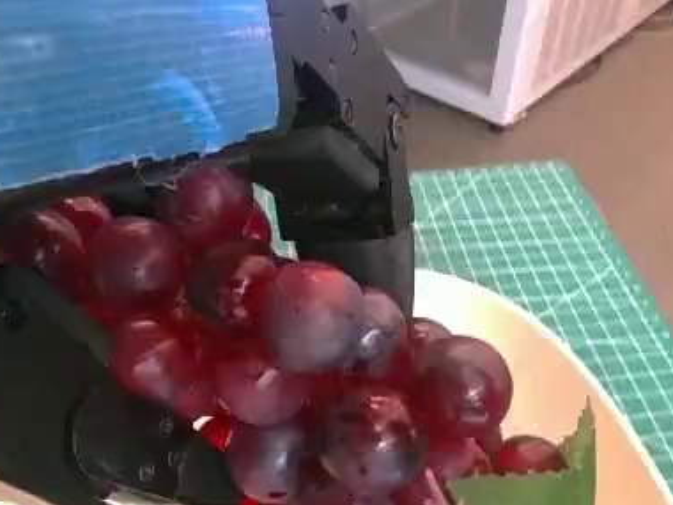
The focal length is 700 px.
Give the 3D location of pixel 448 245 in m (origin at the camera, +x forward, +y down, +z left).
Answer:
(0.367, -0.003, -0.058)

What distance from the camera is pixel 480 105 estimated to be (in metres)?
1.874

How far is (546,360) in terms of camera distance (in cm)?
25.8

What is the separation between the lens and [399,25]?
1960 mm

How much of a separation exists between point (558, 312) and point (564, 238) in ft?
0.182

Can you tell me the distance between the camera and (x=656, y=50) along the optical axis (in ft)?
7.113

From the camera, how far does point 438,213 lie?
38.9 centimetres

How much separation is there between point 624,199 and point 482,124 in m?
0.430

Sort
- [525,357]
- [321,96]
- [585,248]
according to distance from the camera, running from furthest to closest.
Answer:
[585,248] → [525,357] → [321,96]

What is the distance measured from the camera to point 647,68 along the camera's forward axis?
82.25 inches

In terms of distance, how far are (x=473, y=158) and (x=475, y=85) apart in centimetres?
22.7

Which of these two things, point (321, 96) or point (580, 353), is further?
point (580, 353)

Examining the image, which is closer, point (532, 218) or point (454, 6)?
point (532, 218)

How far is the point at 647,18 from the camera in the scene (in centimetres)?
225.5

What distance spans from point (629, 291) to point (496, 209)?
0.083 metres

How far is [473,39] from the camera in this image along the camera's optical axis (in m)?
1.796

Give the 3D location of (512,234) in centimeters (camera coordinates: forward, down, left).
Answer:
(37.3, -0.9, -9.2)

